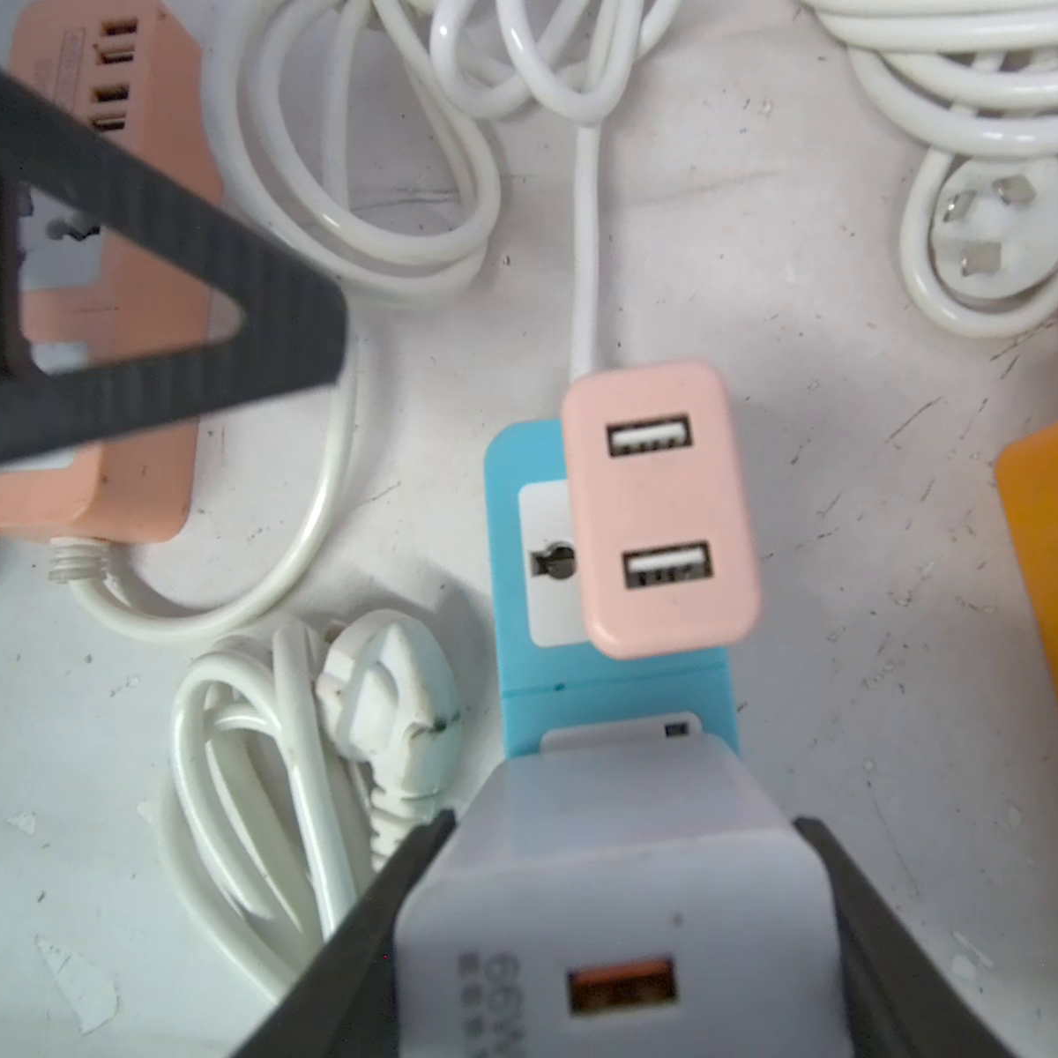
**Question:** The pink charger at (x=666, y=556) width? Give it in cm. Digits only.
**Answer:** 2.6

**Question:** If I drew a straight line from the pink charger at (x=666, y=556) to the blue power strip at (x=567, y=685), how long would it be? Give it in cm. Digits only.
**Answer:** 4.9

**Question:** What is the depth value of the pink charger at (x=666, y=556)? Give it in cm. Digits only.
**Answer:** 8.9

**Question:** how big is the pink charger at (x=666, y=556) lengthwise
Give it in cm. Digits only.
**Answer:** 4.2

